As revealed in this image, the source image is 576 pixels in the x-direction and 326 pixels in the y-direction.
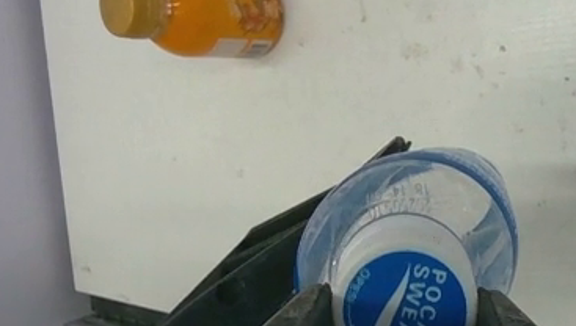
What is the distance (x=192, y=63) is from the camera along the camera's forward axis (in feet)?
2.01

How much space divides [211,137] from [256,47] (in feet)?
0.36

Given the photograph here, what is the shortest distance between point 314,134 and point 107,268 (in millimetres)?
333

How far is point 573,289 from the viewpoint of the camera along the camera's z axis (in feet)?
1.26

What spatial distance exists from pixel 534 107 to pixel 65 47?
0.52 meters

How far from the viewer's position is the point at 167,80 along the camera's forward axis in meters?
0.64

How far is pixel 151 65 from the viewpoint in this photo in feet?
2.14

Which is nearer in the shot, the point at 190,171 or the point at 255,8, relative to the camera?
the point at 255,8

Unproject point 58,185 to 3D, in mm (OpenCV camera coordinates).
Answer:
(-249, 27, 815)

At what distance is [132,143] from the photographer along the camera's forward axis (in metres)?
0.69

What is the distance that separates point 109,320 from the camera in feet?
2.56

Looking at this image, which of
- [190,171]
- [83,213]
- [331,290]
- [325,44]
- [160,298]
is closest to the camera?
[331,290]

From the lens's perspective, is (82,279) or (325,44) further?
(82,279)

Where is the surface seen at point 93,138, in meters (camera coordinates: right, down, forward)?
(-0.190, -0.023, 0.734)

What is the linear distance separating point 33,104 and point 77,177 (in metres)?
0.10

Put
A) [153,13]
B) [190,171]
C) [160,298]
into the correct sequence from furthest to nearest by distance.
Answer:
[160,298] > [190,171] > [153,13]

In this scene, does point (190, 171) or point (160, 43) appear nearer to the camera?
point (160, 43)

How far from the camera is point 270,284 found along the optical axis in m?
0.22

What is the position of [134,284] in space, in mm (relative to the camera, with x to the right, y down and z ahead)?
(-151, 123, 716)

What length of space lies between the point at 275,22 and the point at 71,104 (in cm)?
31.8

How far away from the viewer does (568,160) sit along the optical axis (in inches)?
14.90

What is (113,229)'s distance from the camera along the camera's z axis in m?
0.73
